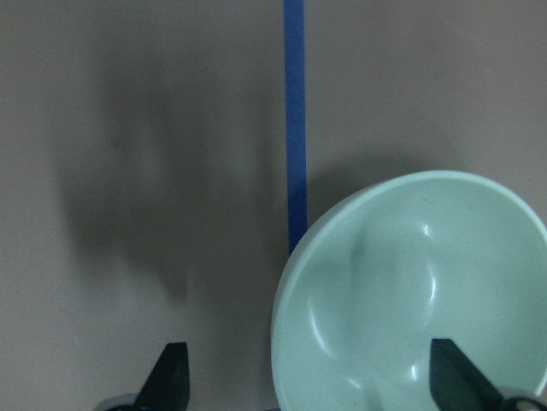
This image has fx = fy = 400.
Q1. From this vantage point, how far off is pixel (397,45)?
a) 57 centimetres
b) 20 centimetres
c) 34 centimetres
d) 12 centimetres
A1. b) 20 centimetres

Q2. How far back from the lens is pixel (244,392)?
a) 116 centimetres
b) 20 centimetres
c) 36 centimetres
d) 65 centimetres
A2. b) 20 centimetres

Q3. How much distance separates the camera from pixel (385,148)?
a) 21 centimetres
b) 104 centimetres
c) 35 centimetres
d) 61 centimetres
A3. a) 21 centimetres

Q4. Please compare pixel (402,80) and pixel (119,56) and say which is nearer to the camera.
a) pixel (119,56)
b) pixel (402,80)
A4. a) pixel (119,56)

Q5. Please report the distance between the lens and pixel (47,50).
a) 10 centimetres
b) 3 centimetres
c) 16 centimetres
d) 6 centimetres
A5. c) 16 centimetres

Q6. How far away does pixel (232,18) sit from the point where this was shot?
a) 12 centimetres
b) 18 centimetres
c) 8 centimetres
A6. b) 18 centimetres

